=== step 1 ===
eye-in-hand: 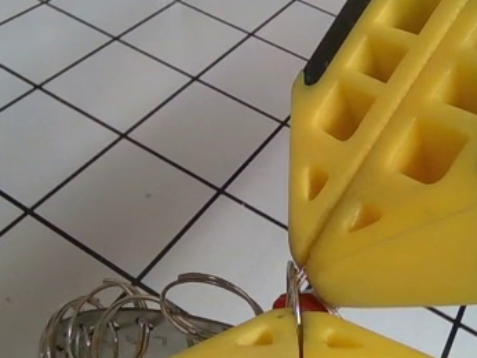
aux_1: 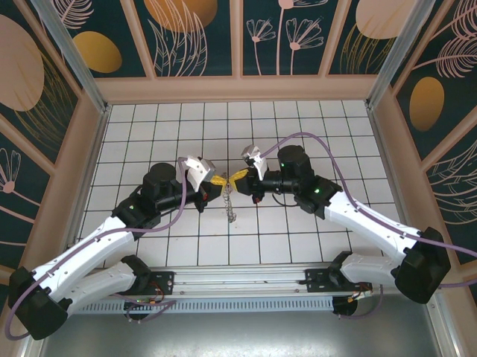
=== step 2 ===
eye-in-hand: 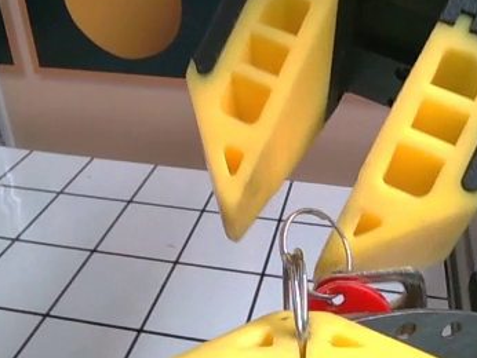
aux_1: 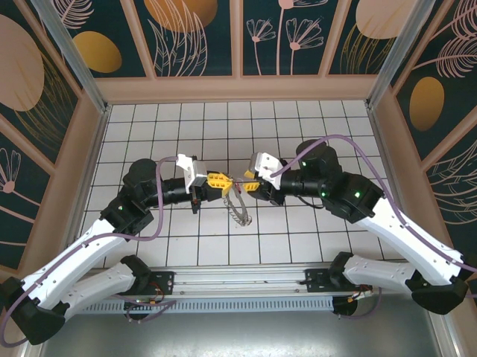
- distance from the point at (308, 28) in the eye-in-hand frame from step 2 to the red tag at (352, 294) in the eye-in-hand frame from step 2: 0.062 m.
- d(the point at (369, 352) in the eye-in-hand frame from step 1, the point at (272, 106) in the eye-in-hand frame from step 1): 0.446 m.
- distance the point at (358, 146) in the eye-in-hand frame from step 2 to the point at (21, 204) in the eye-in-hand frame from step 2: 0.464 m.
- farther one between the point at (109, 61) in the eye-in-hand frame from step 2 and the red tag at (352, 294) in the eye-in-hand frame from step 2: The point at (109, 61) in the eye-in-hand frame from step 2.
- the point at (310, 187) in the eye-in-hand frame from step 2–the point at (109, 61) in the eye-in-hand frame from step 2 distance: 0.355 m.
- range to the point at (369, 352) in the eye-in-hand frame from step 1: 0.076 m.
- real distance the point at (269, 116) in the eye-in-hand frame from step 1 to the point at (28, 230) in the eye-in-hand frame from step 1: 0.224 m.
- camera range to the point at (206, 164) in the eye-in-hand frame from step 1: 0.456 m.
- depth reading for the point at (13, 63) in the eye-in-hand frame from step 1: 0.520 m.
